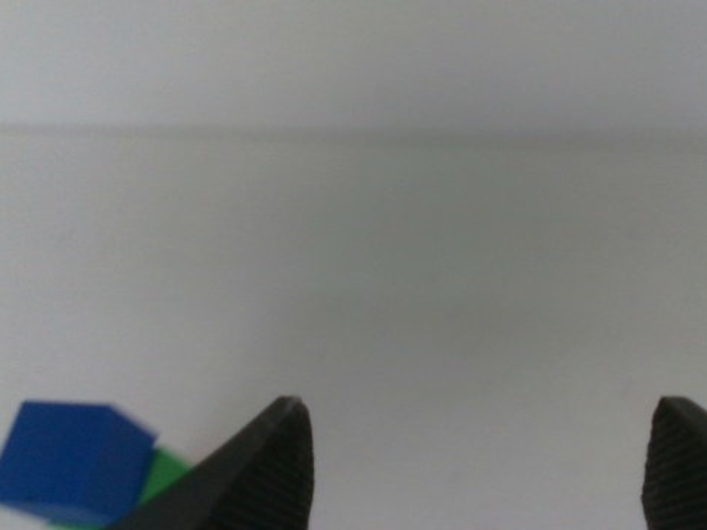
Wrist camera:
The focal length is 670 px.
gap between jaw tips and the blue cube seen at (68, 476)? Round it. The fingertips are 0.30 metres from the blue cube seen at (68, 476).
